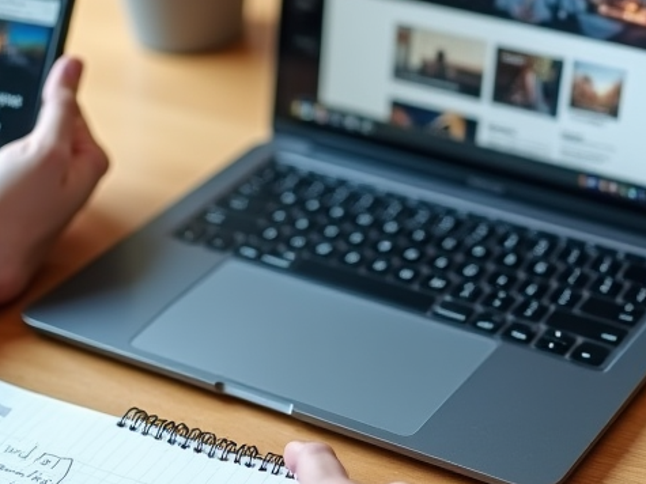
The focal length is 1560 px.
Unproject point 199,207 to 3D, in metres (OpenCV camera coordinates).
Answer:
(-0.10, -0.03, 1.22)

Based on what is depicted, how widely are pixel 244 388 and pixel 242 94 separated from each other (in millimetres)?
469

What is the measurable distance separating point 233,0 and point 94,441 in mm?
631

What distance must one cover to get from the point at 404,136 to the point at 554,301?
23cm

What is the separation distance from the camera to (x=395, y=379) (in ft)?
3.35

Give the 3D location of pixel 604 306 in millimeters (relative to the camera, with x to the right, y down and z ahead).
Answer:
(195, 45, 1083)

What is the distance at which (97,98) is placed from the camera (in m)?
1.42

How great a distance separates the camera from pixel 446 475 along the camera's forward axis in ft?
3.11

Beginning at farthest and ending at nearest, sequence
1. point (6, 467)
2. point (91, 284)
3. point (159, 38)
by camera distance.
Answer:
point (159, 38), point (91, 284), point (6, 467)

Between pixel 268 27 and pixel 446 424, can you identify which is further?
pixel 268 27

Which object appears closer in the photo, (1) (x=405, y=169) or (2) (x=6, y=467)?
(2) (x=6, y=467)

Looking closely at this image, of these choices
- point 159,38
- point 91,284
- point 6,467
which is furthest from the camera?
point 159,38

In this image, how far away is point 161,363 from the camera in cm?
104

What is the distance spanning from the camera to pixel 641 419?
100 centimetres

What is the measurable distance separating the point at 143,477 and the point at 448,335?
0.24m

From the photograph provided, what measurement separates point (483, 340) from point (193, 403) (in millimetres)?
198

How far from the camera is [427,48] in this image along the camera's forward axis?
4.04 ft

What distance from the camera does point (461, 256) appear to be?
114 cm

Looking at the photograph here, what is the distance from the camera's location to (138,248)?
46.3 inches

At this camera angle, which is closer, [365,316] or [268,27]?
[365,316]

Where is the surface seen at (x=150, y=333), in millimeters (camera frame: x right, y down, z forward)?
(-118, 63, 1076)

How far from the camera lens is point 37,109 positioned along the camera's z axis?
1.22m

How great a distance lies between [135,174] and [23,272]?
0.61ft
